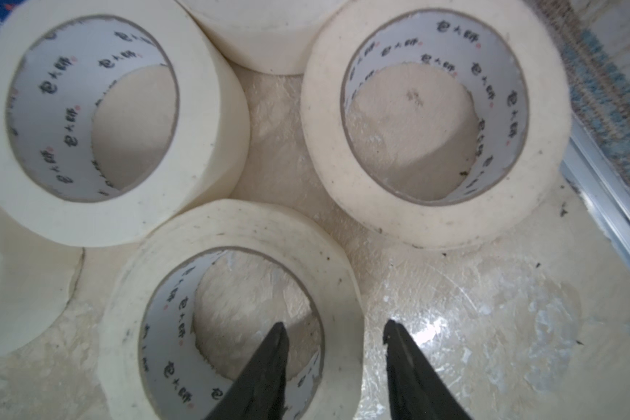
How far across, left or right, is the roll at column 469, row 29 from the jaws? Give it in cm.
right: 5.9
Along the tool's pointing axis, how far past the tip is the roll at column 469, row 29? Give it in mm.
70
